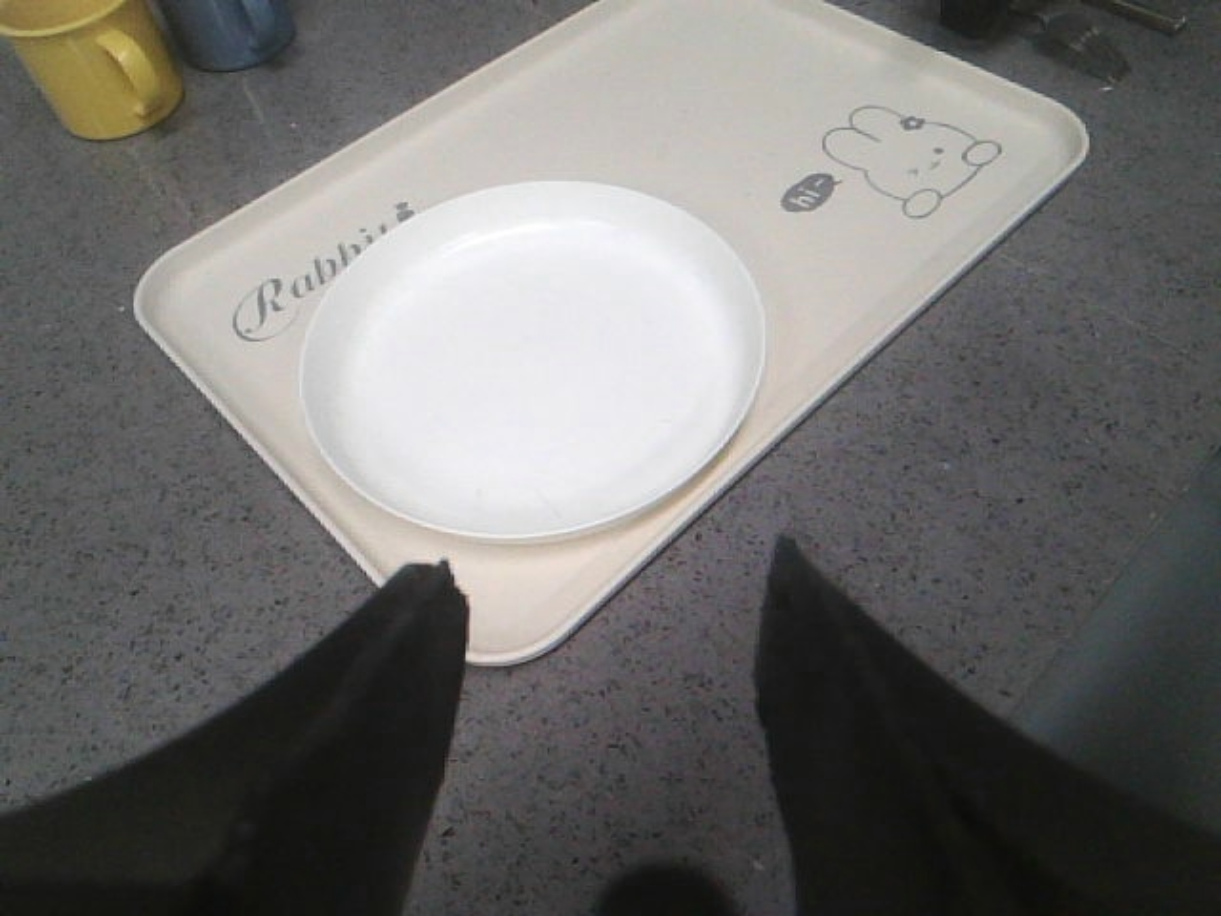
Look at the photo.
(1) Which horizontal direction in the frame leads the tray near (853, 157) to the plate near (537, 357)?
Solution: left
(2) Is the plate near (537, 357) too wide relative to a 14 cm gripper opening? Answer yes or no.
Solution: yes
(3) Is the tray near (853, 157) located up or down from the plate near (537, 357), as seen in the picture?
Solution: up
